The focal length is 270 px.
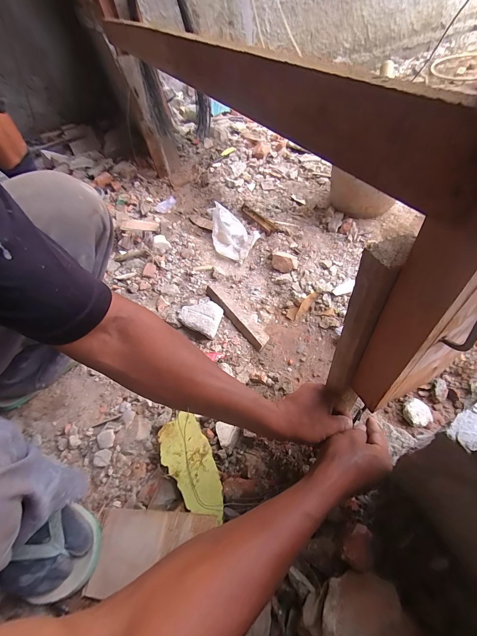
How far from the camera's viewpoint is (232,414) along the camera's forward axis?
1.122 feet

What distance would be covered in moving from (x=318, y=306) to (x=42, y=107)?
1624 mm

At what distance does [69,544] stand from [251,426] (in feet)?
1.024

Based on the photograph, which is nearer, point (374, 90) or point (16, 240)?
point (374, 90)

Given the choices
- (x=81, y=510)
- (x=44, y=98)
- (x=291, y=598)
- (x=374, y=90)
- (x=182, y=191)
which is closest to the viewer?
(x=374, y=90)

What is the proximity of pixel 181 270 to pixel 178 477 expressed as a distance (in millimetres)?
513

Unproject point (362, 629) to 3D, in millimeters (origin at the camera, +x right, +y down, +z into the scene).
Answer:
(124, 312, 275)

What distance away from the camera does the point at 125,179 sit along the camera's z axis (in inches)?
39.98

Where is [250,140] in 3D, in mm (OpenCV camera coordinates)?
(47, -718, 1109)

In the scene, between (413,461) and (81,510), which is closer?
(413,461)

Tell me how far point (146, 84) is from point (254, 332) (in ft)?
2.781

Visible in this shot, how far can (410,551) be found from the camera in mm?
344

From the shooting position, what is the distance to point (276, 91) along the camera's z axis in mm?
227

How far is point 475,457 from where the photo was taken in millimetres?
243

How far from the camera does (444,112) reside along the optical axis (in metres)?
0.129

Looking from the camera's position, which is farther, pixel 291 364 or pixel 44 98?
pixel 44 98

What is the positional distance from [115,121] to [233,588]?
1.745 m

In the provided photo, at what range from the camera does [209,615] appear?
7.83 inches

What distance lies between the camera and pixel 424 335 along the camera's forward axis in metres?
0.212

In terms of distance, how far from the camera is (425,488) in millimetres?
336

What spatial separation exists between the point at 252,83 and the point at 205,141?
3.343ft

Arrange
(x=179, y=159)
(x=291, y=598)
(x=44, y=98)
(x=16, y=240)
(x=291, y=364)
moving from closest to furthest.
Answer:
(x=16, y=240) < (x=291, y=598) < (x=291, y=364) < (x=179, y=159) < (x=44, y=98)

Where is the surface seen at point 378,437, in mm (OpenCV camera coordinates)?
(187, 160, 367)
